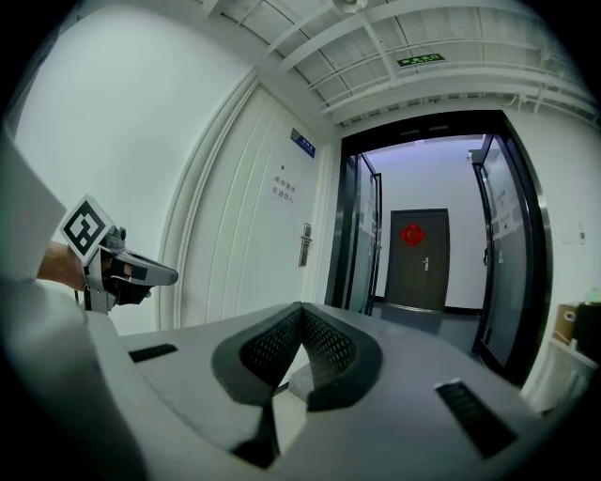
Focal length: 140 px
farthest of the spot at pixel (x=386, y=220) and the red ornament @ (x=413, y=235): the spot at pixel (x=386, y=220)
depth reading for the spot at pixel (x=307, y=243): 1.00 m
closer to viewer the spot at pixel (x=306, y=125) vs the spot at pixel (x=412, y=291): the spot at pixel (x=306, y=125)
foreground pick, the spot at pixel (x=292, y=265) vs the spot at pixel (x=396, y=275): the spot at pixel (x=292, y=265)
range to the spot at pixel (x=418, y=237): 2.44 m
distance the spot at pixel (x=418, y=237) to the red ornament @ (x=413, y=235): 0.11 m
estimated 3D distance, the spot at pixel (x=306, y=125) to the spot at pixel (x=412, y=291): 3.22 m
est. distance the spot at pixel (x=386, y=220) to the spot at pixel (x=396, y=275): 1.24 m
